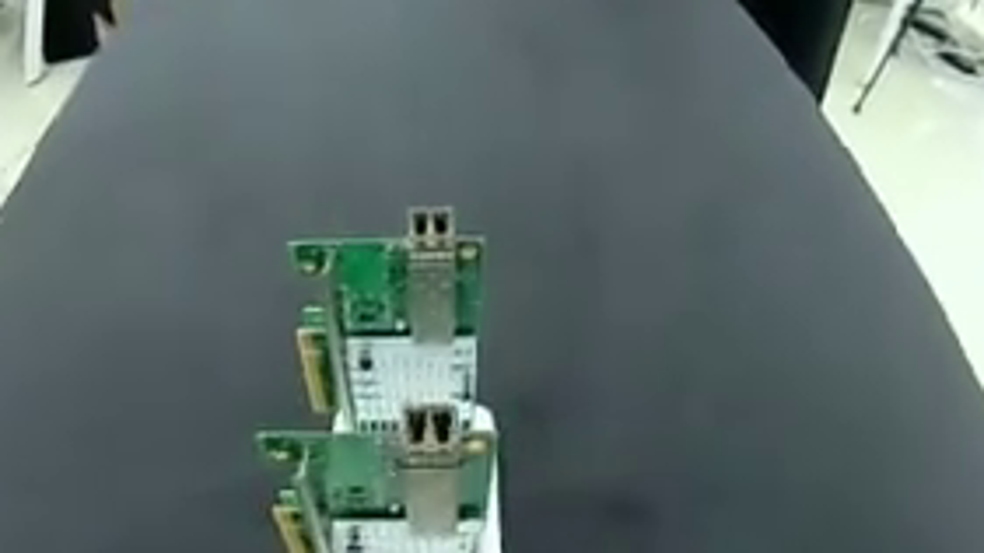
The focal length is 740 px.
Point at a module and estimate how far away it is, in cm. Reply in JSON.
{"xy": [390, 337], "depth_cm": 27.2}
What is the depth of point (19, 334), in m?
0.412
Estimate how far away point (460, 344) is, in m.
0.275
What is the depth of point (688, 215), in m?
0.472
